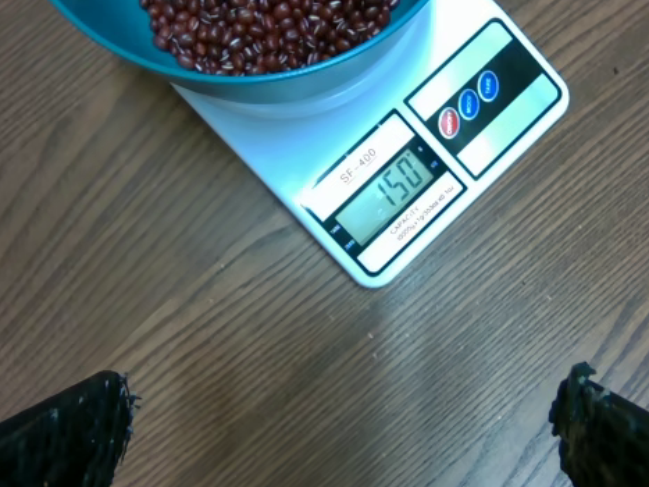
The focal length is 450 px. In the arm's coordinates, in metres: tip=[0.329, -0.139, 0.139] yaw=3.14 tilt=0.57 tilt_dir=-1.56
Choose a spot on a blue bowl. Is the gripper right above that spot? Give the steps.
Blue bowl: pixel (102, 9)
Where the gripper would land: (349, 334)
Offset right in the picture ≈ -0.101 m
Offset up in the picture ≈ 0.134 m
Picture right, in the arm's axes = (cos(yaw), sin(yaw)) = (cos(3.14), sin(3.14)) = (-1.000, 0.002)
Picture up, in the arm's axes = (-sin(yaw), cos(yaw)) = (-0.002, -1.000)
Move = offset right * picture right + offset up * picture up = -0.101 * (-1.000, 0.002) + 0.134 * (-0.002, -1.000) = (0.101, -0.134) m
Goal = tip + move = (0.329, -0.139) + (0.101, -0.134) = (0.430, -0.273) m
Distance to move = sqrt(0.101^2 + (-0.134)^2) = 0.168 m
Lined up (within 0.02 m)? 0.168 >= 0.02, so no
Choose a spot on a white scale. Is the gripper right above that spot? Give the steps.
White scale: pixel (377, 156)
Where the gripper would land: (349, 334)
Offset right in the picture ≈ 0.013 m
Offset up in the picture ≈ 0.090 m
Picture right, in the arm's axes = (cos(yaw), sin(yaw)) = (cos(3.14), sin(3.14)) = (-1.000, 0.002)
Picture up, in the arm's axes = (-sin(yaw), cos(yaw)) = (-0.002, -1.000)
Move = offset right * picture right + offset up * picture up = 0.013 * (-1.000, 0.002) + 0.090 * (-0.002, -1.000) = (-0.013, -0.090) m
Goal = tip + move = (0.329, -0.139) + (-0.013, -0.090) = (0.316, -0.229) m
Distance to move = sqrt((-0.013)^2 + (-0.090)^2) = 0.091 m
Lined up (within 0.02 m)? 0.091 >= 0.02, so no
